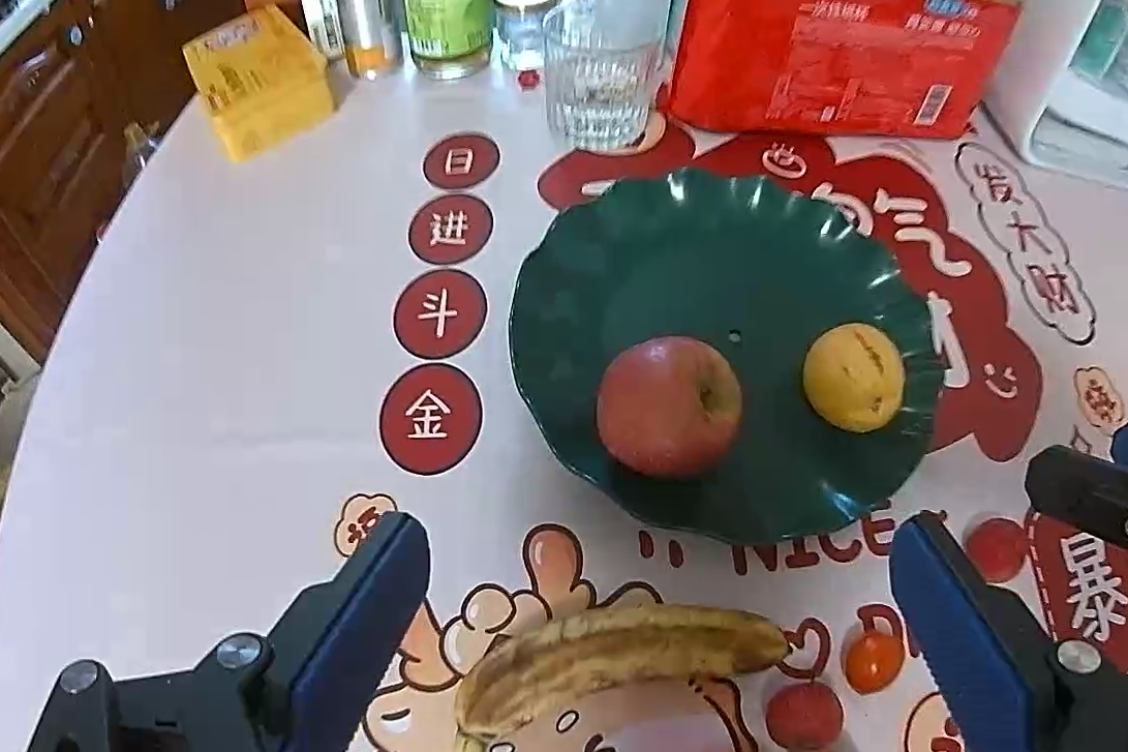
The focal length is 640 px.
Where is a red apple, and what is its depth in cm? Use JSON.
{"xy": [668, 409], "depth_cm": 26.8}
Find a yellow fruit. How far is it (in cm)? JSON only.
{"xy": [855, 376], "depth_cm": 29.7}
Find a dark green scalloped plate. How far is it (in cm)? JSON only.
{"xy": [656, 259], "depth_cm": 37.9}
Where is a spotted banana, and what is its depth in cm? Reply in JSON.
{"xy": [613, 658], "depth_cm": 23.2}
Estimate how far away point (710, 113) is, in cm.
45.1
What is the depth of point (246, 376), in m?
0.314
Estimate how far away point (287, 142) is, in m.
0.426
